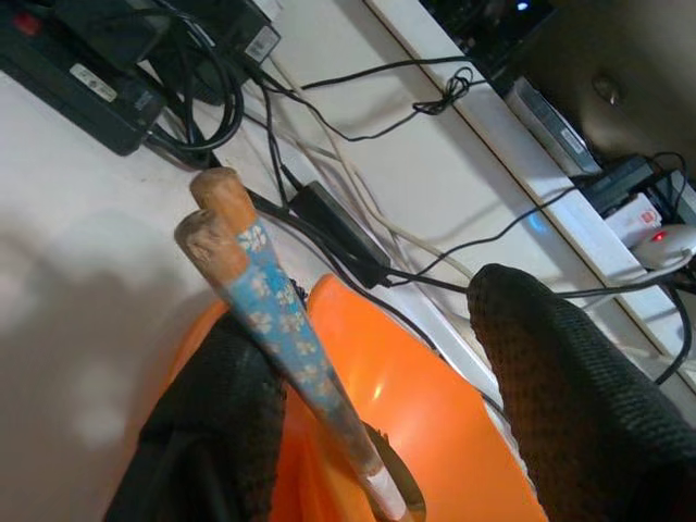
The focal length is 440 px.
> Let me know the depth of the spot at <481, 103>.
46.5 cm
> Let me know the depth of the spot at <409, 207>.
51.9 cm
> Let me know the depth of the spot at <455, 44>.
45.8 cm
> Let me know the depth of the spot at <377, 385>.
26.1 cm
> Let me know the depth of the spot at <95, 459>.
14.2 cm
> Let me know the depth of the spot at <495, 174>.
49.5 cm
